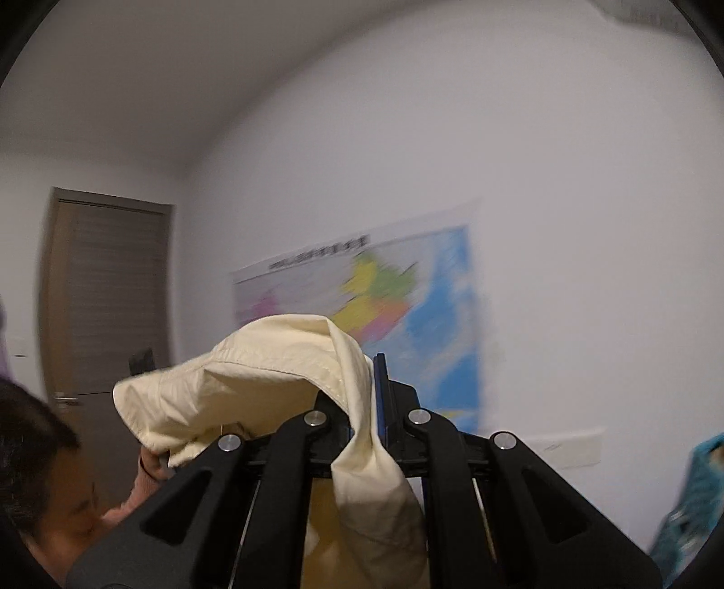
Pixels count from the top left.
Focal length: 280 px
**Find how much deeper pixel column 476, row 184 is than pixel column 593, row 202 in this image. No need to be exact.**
6 inches

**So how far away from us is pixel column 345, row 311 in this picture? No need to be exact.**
30 inches

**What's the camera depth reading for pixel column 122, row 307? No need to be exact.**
50 inches

